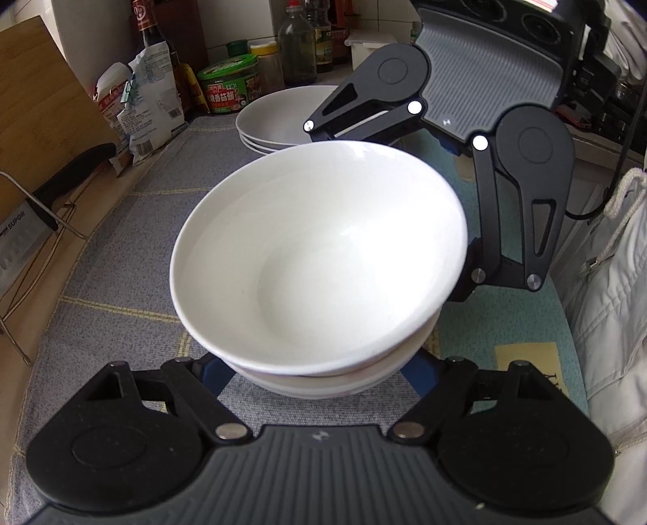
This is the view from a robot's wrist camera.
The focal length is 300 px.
**Question:** What's the camera depth reading for the point at 526,324?
**Answer:** 17.1cm

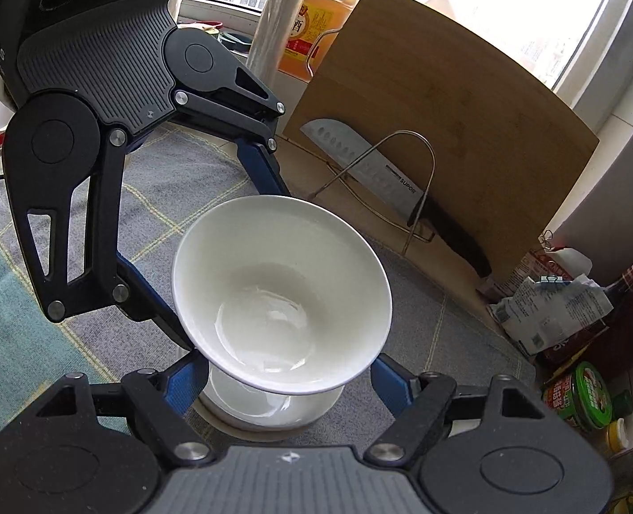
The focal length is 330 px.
**Question:** What's the camera depth reading for the point at 309,24?
**Answer:** 39.8cm

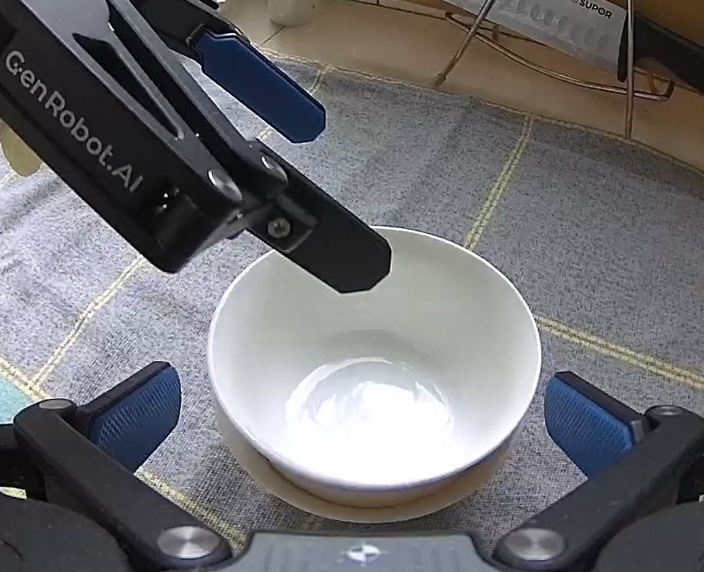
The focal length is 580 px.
**Question:** What's the camera depth reading for the point at 555,486?
**Answer:** 22.5cm

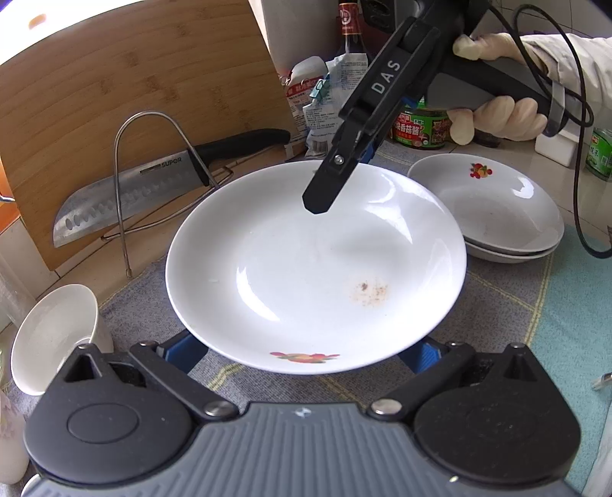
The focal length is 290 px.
**Question:** What's the camera depth reading for the point at 214,213?
**Answer:** 19.4cm

